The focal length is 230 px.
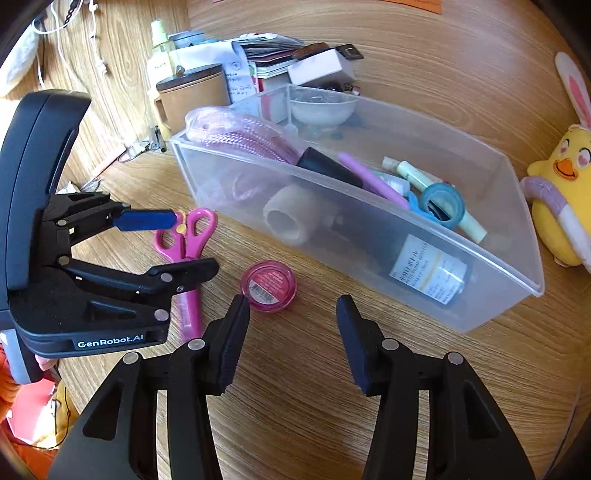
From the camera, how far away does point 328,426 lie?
9.6cm

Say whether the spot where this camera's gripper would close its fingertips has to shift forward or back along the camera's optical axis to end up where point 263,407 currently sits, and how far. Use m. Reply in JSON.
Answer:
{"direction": "back", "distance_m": 0.025}

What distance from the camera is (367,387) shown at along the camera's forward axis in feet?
0.206

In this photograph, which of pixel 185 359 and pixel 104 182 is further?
pixel 104 182

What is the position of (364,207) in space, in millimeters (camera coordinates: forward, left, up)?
(97, -33, 17)

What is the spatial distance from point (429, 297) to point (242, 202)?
0.454 ft

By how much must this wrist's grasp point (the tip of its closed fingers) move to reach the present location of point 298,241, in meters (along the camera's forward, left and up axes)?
(0.027, -0.004, 0.039)

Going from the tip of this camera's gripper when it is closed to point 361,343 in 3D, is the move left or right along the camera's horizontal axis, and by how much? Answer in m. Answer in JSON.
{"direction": "right", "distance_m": 0.026}

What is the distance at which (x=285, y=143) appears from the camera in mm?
139

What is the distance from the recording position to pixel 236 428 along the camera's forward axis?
0.096m

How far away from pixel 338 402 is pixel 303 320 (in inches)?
2.21

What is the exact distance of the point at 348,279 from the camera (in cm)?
15.4

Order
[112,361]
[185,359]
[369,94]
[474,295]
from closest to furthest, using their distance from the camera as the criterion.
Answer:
[185,359] → [474,295] → [112,361] → [369,94]

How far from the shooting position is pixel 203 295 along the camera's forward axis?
0.496 feet

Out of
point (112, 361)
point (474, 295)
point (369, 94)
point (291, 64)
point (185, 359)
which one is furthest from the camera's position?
point (369, 94)

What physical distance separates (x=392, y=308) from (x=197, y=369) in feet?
0.404

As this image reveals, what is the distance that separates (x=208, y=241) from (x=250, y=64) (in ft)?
0.760

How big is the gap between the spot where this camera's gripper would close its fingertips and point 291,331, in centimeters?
1.6

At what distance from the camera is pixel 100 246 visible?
0.187 m

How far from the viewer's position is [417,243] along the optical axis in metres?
0.094

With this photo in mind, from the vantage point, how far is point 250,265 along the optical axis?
0.165 metres

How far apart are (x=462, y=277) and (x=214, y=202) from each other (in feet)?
0.603

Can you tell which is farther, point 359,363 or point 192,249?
point 192,249

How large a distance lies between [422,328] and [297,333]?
3.26 inches

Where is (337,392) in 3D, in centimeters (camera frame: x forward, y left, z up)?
(10.8, -2.6, -8.3)

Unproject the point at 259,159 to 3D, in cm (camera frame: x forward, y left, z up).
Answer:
(11.5, 1.7, 4.6)
